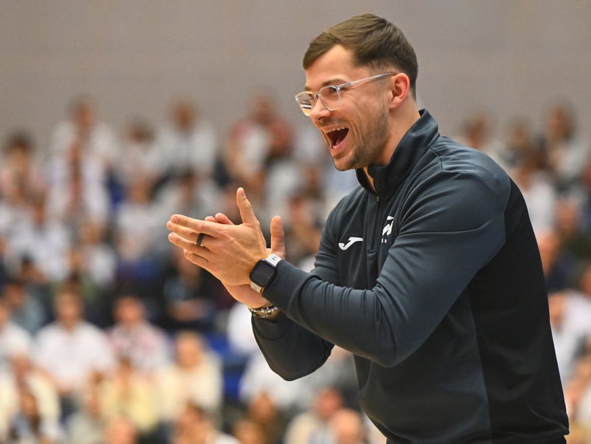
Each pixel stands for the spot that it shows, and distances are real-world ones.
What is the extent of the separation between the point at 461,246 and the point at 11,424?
1126 cm

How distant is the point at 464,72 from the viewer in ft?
90.6

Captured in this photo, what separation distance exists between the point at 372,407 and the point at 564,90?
22.5 meters

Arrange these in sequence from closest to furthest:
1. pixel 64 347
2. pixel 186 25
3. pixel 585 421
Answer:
1. pixel 585 421
2. pixel 64 347
3. pixel 186 25

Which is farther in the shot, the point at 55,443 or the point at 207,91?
the point at 207,91

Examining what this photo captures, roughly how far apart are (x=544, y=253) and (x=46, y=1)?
12061 millimetres

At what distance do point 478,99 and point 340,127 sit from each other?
22439 mm

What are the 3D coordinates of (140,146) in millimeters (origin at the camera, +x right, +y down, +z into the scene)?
(-1909, -937, 22750)

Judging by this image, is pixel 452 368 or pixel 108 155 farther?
pixel 108 155

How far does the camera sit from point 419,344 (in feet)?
15.3

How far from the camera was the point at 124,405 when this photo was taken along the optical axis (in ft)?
52.1

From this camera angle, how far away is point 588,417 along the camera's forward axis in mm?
14545

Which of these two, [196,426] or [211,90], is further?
[211,90]

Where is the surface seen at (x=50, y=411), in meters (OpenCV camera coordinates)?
(-2.11, 1.63, 15.91)

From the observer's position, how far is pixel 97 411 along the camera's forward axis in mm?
15787

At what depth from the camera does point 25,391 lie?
51.6ft

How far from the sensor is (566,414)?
17.1 ft

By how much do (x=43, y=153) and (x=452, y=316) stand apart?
72.3ft

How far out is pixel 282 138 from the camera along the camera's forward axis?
72.7ft

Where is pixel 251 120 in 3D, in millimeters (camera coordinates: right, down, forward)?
(-565, -1295, 23599)

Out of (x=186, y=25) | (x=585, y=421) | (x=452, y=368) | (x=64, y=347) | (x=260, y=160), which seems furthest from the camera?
(x=186, y=25)

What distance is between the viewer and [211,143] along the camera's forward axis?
2334cm

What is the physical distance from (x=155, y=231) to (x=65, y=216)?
1.04 metres
